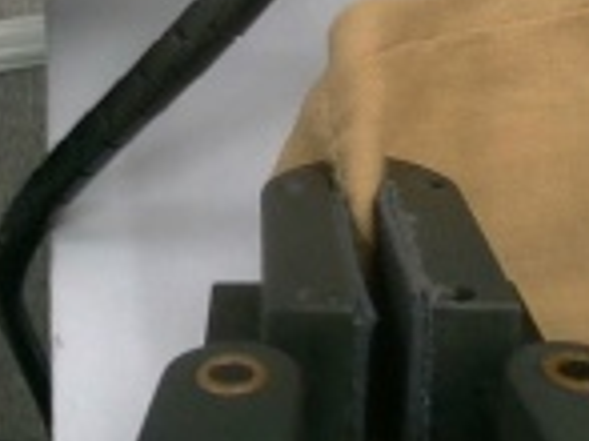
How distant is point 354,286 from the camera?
0.270 feet

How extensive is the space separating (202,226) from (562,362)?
5.58 inches

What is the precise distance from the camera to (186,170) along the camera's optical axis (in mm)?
217

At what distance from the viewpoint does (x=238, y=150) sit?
0.220 metres

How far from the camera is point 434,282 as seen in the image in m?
0.080

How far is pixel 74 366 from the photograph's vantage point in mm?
188

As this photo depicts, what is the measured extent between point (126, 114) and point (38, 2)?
1063 mm

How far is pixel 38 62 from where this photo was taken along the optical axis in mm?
1101

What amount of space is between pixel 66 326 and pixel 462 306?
0.134 metres

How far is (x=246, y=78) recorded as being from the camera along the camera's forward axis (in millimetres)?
234

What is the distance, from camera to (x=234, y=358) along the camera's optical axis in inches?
2.91

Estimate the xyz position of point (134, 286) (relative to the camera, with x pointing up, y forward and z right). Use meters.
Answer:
(-0.015, 0.199, -0.037)

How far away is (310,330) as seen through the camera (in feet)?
0.257

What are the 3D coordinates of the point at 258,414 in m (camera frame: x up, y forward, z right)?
(-0.015, 0.067, -0.003)

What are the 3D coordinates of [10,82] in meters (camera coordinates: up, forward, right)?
(0.175, 1.085, -0.360)
